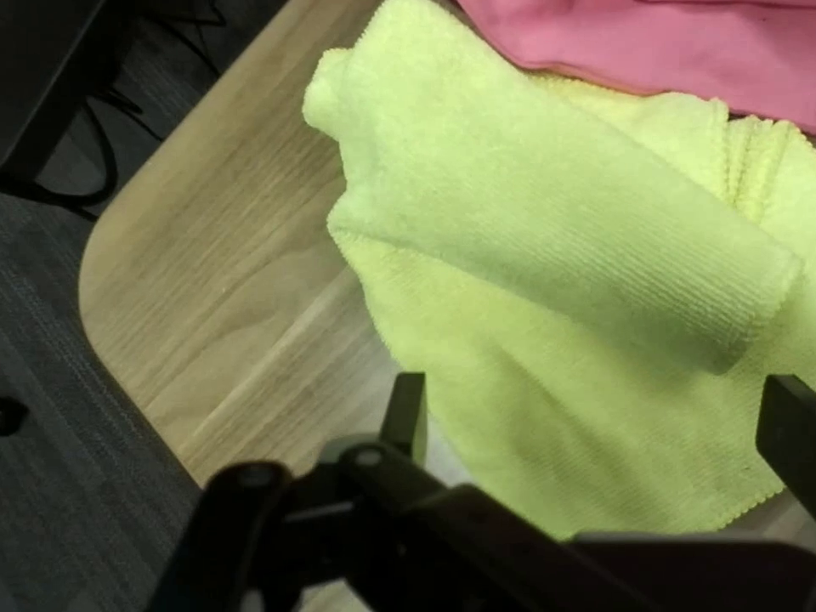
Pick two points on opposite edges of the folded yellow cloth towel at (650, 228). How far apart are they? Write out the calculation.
Actual span ≈ 15.1 cm
Edge pixels: (439, 425), (767, 120)
Span in the image = √((767 - 439)² + (425 - 120)²) = 448 px
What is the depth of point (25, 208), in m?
1.215
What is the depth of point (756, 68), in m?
0.214
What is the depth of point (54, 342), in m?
1.160
